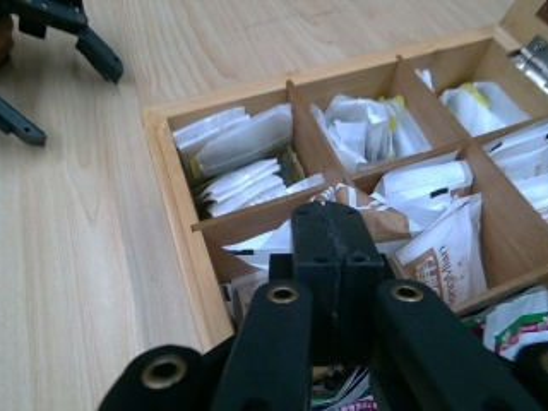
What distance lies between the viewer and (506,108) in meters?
0.224

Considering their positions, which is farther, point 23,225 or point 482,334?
point 23,225

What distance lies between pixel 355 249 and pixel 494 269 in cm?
13.9

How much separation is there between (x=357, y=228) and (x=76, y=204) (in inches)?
8.69

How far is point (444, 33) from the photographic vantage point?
35.2cm

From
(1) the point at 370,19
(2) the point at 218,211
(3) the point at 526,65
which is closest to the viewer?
(2) the point at 218,211

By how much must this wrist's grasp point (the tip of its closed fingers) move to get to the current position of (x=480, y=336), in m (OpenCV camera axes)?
(0.056, 0.038, 0.011)

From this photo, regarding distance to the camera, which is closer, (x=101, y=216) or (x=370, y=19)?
(x=101, y=216)

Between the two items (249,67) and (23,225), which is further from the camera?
(249,67)

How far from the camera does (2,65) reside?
331 mm

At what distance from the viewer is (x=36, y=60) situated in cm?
33.5

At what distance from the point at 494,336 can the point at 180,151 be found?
0.511 ft

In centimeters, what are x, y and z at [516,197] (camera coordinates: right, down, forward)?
(11.1, -0.4, 16.5)

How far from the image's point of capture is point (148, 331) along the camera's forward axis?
20.8cm

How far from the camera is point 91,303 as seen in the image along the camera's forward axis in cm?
21.7

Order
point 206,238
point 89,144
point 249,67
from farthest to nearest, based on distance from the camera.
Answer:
1. point 249,67
2. point 89,144
3. point 206,238

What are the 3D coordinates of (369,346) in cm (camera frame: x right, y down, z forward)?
(2.0, 3.0, 7.9)

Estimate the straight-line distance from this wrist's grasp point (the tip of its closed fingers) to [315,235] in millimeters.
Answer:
21

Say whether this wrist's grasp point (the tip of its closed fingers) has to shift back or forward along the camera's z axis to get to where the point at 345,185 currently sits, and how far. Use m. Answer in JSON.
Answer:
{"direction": "forward", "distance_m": 0.041}

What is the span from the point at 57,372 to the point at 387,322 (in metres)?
0.199

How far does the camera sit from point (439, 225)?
0.172m

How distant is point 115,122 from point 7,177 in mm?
82

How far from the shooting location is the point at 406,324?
0.200 feet

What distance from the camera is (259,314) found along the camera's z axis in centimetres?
6.5

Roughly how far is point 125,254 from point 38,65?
0.697 feet

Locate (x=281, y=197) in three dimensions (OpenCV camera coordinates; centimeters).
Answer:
(0.4, -0.3, 16.4)

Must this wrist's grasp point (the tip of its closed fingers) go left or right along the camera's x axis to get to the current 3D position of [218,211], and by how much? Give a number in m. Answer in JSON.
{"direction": "left", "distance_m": 0.042}
